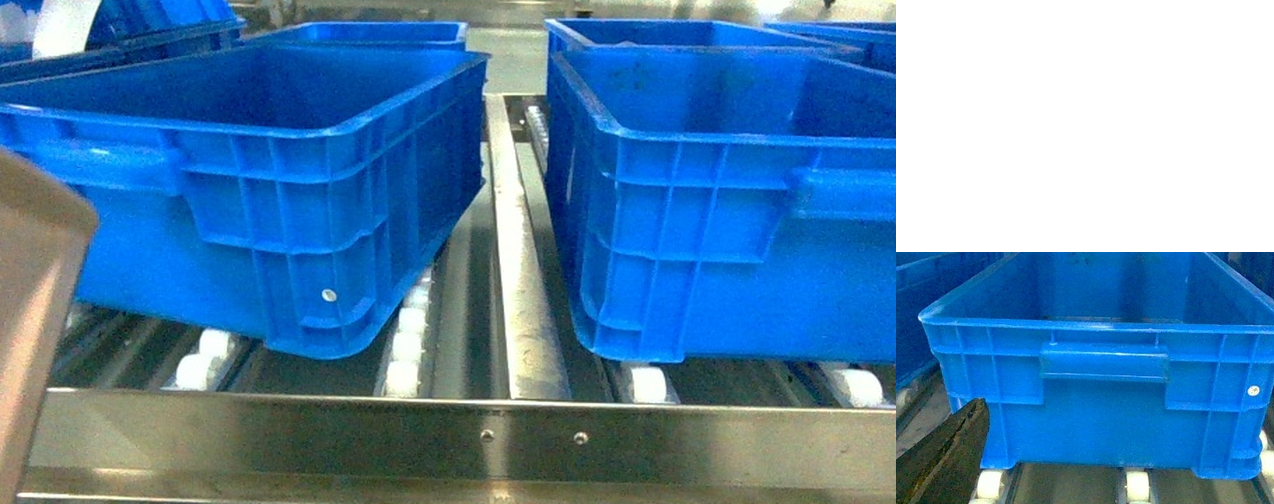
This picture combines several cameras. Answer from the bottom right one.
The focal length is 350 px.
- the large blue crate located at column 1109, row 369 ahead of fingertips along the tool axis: 5.7 in
